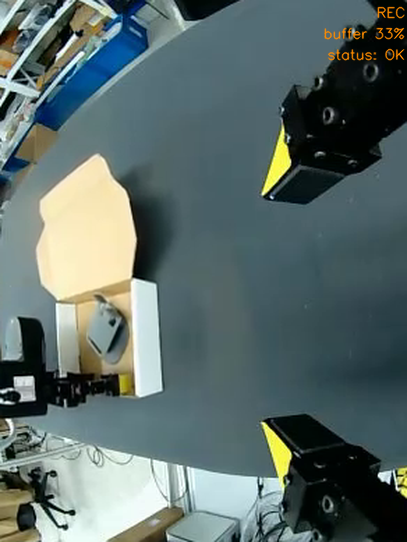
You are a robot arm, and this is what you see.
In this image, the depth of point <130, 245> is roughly 0.338 meters.
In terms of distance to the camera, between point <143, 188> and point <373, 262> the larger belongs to point <143, 188>.
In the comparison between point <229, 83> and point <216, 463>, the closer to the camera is point <216, 463>.
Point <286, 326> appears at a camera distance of 0.271 meters.
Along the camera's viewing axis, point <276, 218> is 0.291 meters out.
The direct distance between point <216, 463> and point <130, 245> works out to 0.276 meters.
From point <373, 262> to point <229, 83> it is 0.296 meters.
